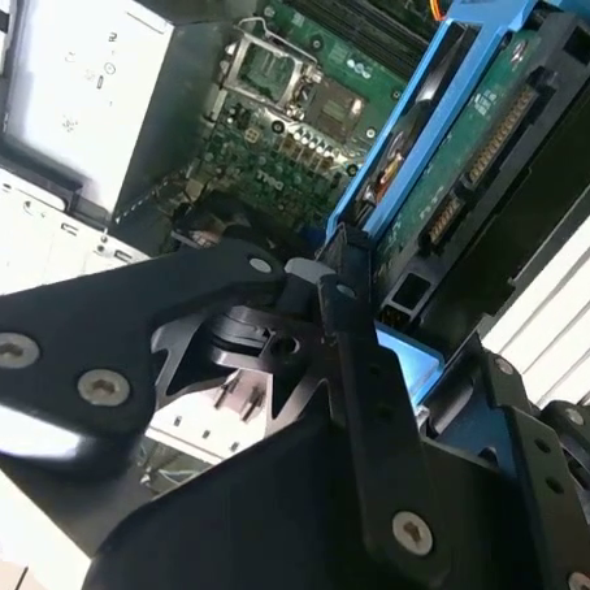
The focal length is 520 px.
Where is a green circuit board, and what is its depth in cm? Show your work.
Pixel: (460, 148)
Opposite edges: (378, 279), (534, 33)
Size in pixels = sqrt((534 - 378)^2 + (279 - 33)^2) = 291 px
Physical size ≈ 6.7 cm
Depth = focal length * physical size / size in pixels = 520 * 6.7 / 291 = 12.0 cm
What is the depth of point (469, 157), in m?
0.115
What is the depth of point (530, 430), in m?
0.098
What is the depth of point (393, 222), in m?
0.149
